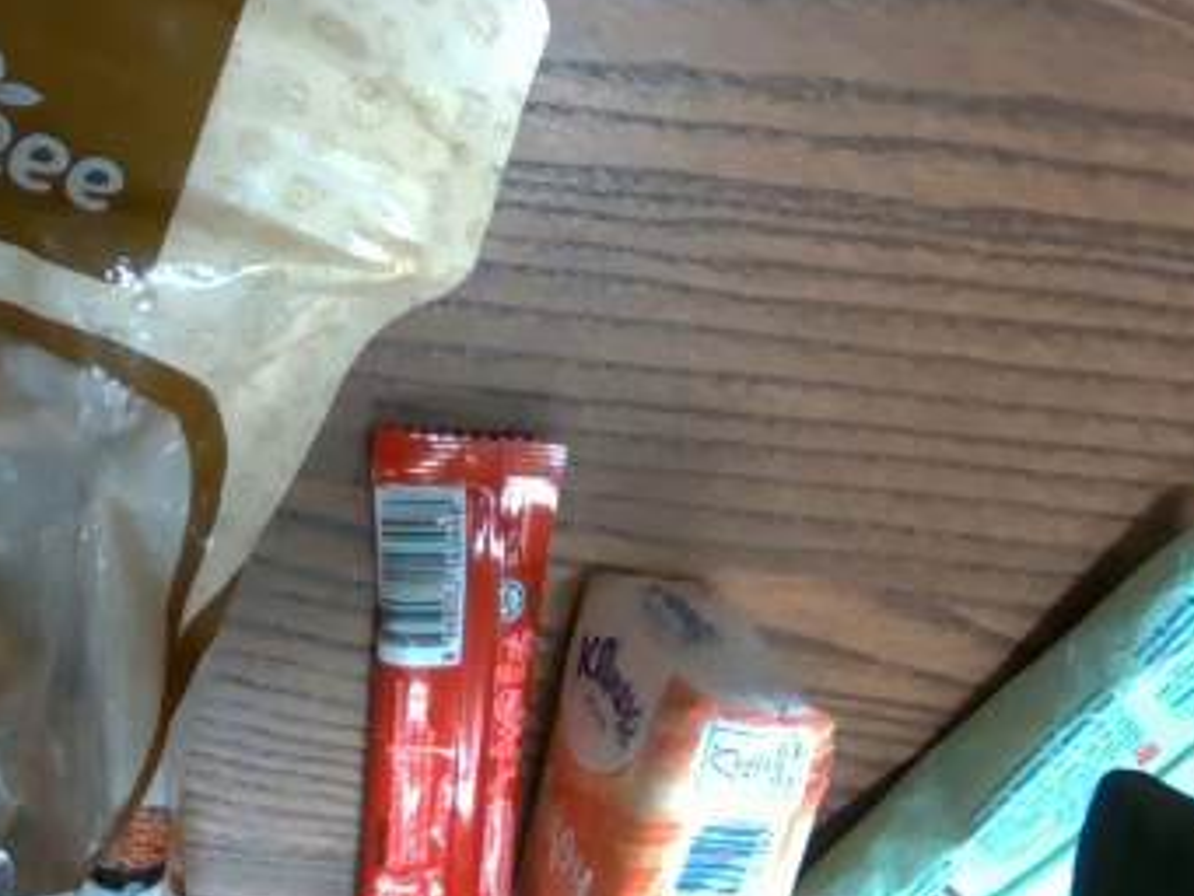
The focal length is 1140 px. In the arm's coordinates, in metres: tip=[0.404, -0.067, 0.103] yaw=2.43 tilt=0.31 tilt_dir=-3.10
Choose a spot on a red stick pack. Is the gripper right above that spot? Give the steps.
Red stick pack: at (460, 491)
Going straight down, the gripper lands at: (318, 473)
Error right in the picture ≈ 0.024 m
Error up in the picture ≈ -0.002 m
Picture right, in the arm's axes = (cos(yaw), sin(yaw)) = (cos(2.43), sin(2.43)) = (-0.757, 0.653)
Picture up, in the arm's axes = (-sin(yaw), cos(yaw)) = (-0.653, -0.757)
Move = error right · picture right + error up · picture up = 0.024 · (-0.757, 0.653) + (-0.002) · (-0.653, -0.757) = (-0.017, 0.017) m
Target = tip + move = (0.404, -0.067) + (-0.017, 0.017) = (0.387, -0.050) m
Distance to move = √((-0.017)² + 0.017²) = 0.024 m
Lined up (within 0.02 m)? 0.024 ≥ 0.02, so no
